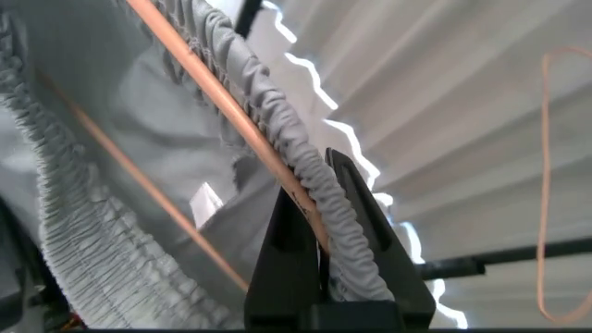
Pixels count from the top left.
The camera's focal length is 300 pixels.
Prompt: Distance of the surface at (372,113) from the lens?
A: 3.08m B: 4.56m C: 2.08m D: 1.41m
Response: D: 1.41m

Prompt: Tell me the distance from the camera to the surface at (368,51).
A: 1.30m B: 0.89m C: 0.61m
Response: A: 1.30m

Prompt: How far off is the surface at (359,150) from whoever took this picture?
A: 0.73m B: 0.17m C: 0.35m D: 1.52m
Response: D: 1.52m

